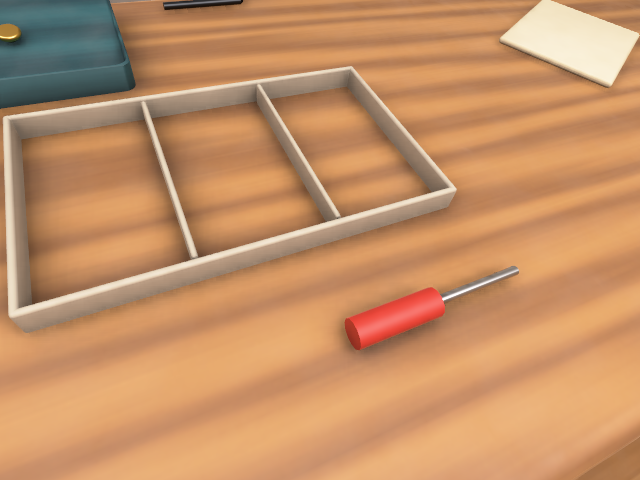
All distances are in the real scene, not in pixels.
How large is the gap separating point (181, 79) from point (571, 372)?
1.309 feet

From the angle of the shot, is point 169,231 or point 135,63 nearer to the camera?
point 169,231

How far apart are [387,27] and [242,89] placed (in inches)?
9.54

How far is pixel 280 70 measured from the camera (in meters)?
0.429

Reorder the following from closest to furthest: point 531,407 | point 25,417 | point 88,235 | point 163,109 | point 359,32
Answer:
point 25,417 → point 531,407 → point 88,235 → point 163,109 → point 359,32

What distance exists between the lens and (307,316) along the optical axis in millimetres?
261

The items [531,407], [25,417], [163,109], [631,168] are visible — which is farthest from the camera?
[631,168]

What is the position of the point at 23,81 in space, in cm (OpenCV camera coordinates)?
(-24.0, -12.9, 33.8)

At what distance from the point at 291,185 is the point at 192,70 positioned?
18.1cm

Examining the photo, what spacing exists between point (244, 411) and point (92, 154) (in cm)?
23.4

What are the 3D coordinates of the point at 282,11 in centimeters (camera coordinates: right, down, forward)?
(-4.6, -27.9, 51.0)

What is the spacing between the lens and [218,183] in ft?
1.057

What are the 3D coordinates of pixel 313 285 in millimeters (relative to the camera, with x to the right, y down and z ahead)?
(-4, 30, 276)

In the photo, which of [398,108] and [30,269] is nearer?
[30,269]

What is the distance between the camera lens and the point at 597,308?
0.290 meters

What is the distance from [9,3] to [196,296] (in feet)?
1.176

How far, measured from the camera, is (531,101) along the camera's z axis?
1.467 ft

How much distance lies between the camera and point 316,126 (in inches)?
14.93

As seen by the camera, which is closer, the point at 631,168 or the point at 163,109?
the point at 163,109

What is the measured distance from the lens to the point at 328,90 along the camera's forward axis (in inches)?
16.40

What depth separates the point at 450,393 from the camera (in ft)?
0.792

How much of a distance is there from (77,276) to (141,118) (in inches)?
6.27

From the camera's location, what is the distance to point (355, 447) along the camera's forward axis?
218 millimetres
